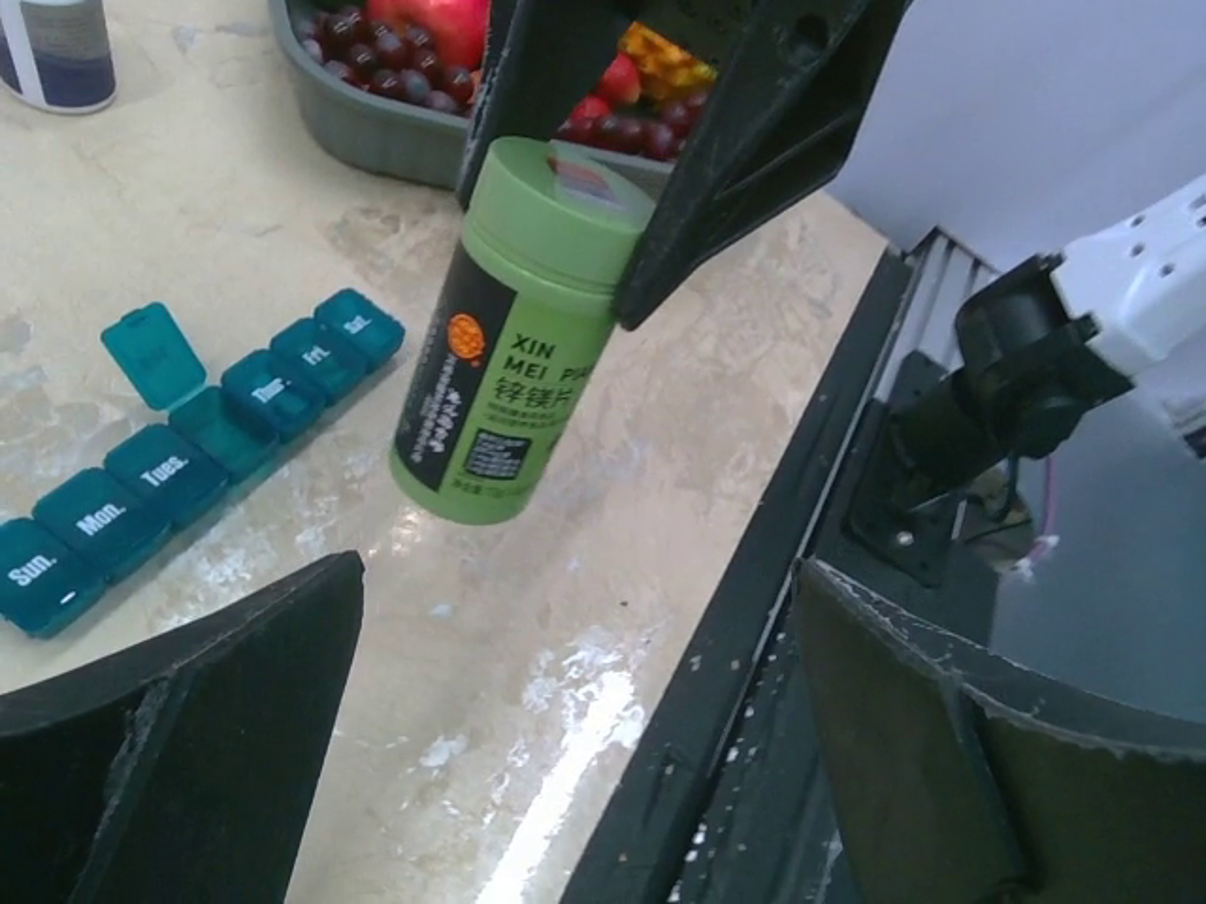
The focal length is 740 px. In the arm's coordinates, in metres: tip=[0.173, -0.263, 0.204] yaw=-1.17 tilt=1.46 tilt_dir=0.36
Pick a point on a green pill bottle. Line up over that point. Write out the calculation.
Green pill bottle: at (521, 328)
Going straight down, the gripper lands at: (425, 772)
Error right in the picture ≈ -0.014 m (measured in the arm's xy plane; from this camera angle, the point appears right of the landing spot)
Error up in the picture ≈ 0.071 m
Picture right, in the arm's axes = (cos(yaw), sin(yaw)) = (cos(-1.17), sin(-1.17)) = (0.390, -0.921)
Picture up, in the arm's axes = (-sin(yaw), cos(yaw)) = (0.921, 0.390)
Move = error right × picture right + error up × picture up = -0.014 × (0.390, -0.921) + 0.071 × (0.921, 0.390) = (0.060, 0.041) m
Goal = tip + move = (0.173, -0.263) + (0.060, 0.041) = (0.233, -0.222) m
Length of the move = √(0.060² + 0.041²) = 0.073 m
Lined up already (within 0.02 m)? 0.073 ≥ 0.02, so no
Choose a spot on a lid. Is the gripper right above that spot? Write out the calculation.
Lid: at (551, 208)
Going straight down, the gripper lands at: (425, 772)
Error right in the picture ≈ -0.016 m (measured in the arm's xy plane; from this camera angle, the point appears right of the landing spot)
Error up in the picture ≈ 0.083 m
Picture right, in the arm's axes = (cos(yaw), sin(yaw)) = (cos(-1.17), sin(-1.17)) = (0.390, -0.921)
Picture up, in the arm's axes = (-sin(yaw), cos(yaw)) = (0.921, 0.390)
Move = error right × picture right + error up × picture up = -0.016 × (0.390, -0.921) + 0.083 × (0.921, 0.390) = (0.070, 0.047) m
Goal = tip + move = (0.173, -0.263) + (0.070, 0.047) = (0.243, -0.216) m
Length of the move = √(0.070² + 0.047²) = 0.084 m
Lined up (within 0.02 m)? 0.084 ≥ 0.02, so no
